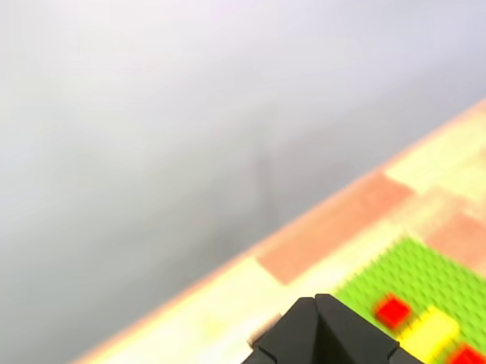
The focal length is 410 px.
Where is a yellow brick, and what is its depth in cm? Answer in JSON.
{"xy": [436, 329], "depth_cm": 44.4}
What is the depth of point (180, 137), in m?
1.038
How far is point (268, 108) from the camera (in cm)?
117.1
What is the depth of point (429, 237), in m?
0.585
